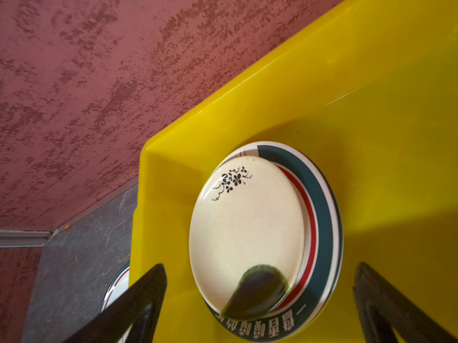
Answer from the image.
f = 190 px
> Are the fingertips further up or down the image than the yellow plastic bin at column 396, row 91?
down
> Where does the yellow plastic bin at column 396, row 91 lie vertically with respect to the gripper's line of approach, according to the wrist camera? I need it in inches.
2.5 inches up
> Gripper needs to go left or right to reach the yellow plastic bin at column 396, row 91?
right
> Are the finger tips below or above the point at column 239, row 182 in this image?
below
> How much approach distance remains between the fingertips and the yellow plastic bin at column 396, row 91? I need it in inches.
about 5.7 inches
